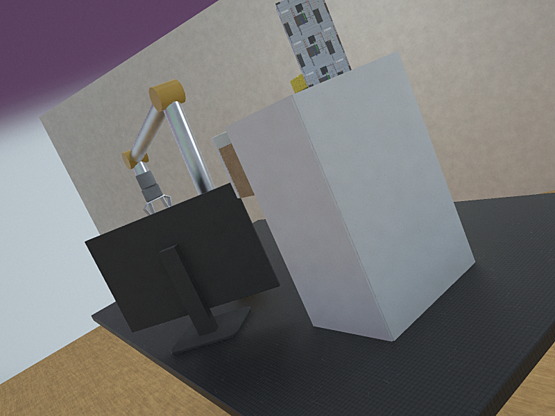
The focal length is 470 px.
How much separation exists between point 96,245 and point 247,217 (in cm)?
47.5

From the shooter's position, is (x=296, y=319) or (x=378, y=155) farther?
(x=296, y=319)

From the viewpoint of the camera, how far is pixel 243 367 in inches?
42.84

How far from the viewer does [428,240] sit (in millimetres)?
1014

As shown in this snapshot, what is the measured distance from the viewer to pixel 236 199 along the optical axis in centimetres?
123.8

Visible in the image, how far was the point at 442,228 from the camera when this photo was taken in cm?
104.5

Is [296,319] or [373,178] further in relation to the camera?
[296,319]

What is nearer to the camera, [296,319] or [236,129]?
[236,129]

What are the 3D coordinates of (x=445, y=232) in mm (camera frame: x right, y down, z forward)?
(373, 55, 1048)

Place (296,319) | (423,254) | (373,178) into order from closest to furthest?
(373,178), (423,254), (296,319)

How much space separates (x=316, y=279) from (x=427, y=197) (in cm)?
30.1

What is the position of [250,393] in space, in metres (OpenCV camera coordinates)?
(-0.056, 0.382, 0.969)

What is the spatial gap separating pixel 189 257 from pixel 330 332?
46.7 cm

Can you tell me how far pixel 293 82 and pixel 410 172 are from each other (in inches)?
13.35

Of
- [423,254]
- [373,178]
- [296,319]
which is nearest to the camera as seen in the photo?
[373,178]

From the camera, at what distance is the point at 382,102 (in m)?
0.970

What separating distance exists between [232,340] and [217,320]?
169 millimetres

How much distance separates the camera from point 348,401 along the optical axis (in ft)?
2.661

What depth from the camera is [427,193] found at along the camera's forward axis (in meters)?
1.026

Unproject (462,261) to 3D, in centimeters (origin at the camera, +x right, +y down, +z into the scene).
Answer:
(42.2, 12.3, 107.4)

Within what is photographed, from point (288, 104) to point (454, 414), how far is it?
0.567m

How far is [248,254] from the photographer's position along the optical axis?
50.24 inches

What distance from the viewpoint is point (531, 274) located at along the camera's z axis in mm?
951
